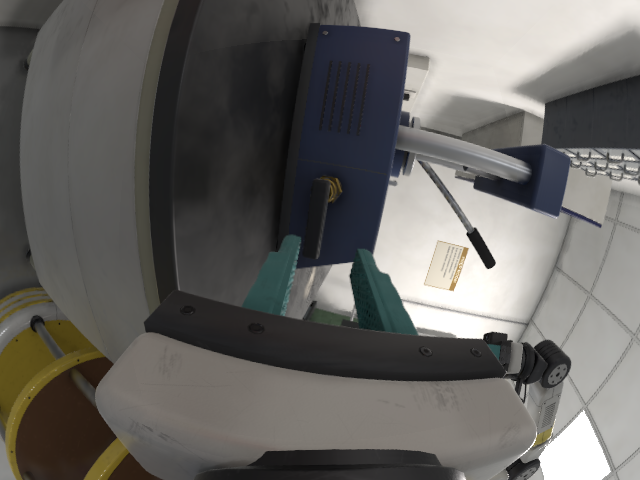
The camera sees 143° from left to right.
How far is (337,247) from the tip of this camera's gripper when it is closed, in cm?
10.1

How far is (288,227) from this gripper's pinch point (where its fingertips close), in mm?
118

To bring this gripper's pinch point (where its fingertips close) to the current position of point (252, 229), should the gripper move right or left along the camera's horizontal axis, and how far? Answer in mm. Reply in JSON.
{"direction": "left", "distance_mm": 71}

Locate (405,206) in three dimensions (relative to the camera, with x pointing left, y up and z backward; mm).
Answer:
(-686, 269, -1963)

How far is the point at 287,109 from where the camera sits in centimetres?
25.2

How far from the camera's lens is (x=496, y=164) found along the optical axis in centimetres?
23.0

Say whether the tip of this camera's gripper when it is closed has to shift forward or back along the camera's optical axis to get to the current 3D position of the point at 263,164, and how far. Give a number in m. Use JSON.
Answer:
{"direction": "forward", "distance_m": 0.051}

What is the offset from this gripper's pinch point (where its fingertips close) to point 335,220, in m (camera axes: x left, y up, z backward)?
(-0.013, 0.034, -0.091)

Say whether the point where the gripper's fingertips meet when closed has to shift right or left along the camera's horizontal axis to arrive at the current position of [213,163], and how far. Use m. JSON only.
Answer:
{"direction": "left", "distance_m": 0.078}

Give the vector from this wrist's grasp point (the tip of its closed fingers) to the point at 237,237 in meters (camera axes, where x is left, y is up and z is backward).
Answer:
(0.078, 0.015, -0.036)

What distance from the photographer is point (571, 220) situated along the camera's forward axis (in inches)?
59.65

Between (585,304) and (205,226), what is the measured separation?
2.408 m

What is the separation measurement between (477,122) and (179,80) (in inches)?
58.92

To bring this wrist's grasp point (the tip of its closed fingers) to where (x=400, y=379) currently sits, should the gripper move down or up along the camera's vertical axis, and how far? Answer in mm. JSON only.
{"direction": "down", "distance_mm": 24}

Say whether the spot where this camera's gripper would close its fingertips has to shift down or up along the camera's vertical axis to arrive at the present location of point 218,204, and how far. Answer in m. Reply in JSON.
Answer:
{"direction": "up", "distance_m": 0.040}

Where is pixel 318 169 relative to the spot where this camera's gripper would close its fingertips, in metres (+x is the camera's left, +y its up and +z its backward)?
(0.006, 0.088, -0.080)

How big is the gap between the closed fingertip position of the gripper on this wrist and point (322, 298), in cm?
228.3

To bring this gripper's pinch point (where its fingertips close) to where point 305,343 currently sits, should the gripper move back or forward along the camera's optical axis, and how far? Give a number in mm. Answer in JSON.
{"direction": "back", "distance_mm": 121}

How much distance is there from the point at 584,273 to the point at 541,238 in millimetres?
538

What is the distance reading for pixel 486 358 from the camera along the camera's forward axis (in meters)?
0.066
